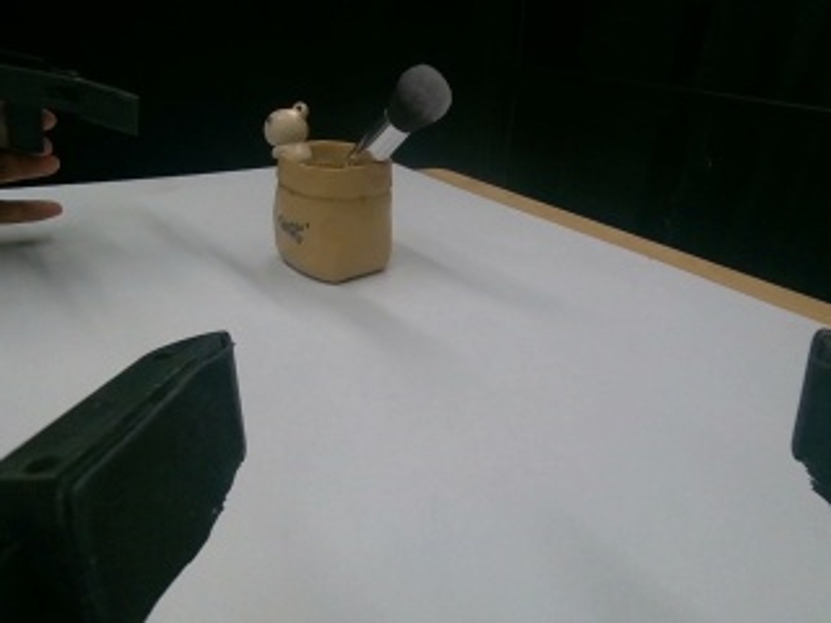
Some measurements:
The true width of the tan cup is 7.3 cm.
